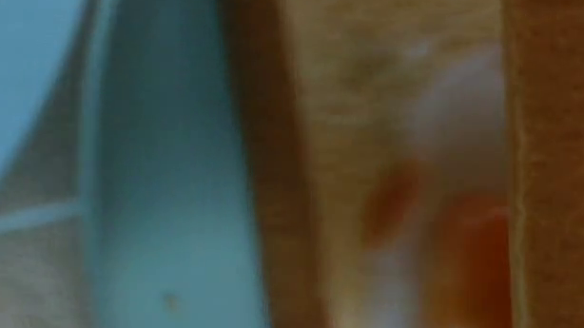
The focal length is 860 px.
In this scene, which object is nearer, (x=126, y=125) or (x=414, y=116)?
(x=126, y=125)

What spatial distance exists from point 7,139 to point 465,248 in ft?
0.27

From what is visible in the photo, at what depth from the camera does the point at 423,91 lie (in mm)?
168

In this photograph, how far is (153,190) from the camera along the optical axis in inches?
5.65

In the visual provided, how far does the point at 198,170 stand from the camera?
150 millimetres

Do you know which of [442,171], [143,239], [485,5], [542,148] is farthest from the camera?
[485,5]

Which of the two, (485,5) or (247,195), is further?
(485,5)

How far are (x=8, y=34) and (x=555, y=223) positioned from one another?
80 mm

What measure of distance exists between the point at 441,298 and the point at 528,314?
0.04 meters

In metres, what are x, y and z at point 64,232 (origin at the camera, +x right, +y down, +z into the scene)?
(-0.036, 0.011, 0.136)

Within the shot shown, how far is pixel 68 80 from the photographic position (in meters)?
0.14

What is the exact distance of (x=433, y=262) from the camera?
0.512 ft

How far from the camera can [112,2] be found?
12.9 centimetres

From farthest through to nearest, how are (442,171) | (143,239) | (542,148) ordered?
(442,171), (143,239), (542,148)

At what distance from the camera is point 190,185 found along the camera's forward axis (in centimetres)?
14.9

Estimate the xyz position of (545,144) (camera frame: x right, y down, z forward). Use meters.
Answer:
(0.033, -0.003, 0.112)

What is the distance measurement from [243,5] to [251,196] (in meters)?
0.03

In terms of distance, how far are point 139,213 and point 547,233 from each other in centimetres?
6.5

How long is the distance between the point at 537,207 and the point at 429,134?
0.06m

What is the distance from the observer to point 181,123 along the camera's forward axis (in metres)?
0.15

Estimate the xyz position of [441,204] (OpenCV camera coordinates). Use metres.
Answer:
(0.028, 0.008, 0.161)

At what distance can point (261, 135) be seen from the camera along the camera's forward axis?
15.5 centimetres

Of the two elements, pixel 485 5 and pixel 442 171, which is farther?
pixel 485 5
